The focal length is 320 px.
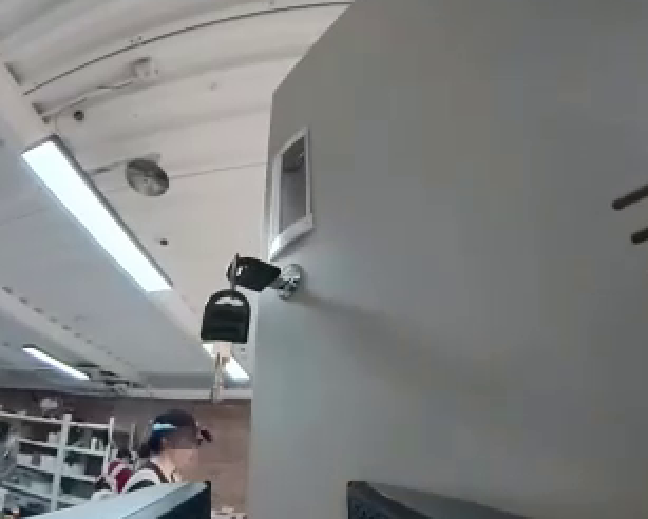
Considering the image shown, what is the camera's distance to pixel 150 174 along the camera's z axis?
1227mm

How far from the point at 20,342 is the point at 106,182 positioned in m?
3.762

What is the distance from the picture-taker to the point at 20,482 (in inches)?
112.98

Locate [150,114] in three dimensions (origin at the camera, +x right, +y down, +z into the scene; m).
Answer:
(-0.808, -0.735, 1.403)

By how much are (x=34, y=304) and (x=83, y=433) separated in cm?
253.1

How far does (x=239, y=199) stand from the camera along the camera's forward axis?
1.897 metres

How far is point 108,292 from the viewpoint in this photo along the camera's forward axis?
2.636 m

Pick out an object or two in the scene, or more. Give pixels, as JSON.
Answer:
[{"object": "key", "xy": [229, 309]}]

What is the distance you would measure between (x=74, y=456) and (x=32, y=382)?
1.435 metres

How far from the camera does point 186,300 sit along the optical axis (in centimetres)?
283.1

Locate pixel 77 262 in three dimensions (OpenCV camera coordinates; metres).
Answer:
(-2.050, -0.056, 2.245)

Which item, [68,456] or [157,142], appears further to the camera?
[68,456]

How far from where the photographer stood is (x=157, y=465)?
1.065 meters

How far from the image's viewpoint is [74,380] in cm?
401.4

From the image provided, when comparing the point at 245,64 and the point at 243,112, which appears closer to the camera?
the point at 245,64

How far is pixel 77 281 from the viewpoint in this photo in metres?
2.455

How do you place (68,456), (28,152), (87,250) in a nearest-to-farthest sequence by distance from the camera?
1. (28,152)
2. (87,250)
3. (68,456)

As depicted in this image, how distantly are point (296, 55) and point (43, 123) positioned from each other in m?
1.308
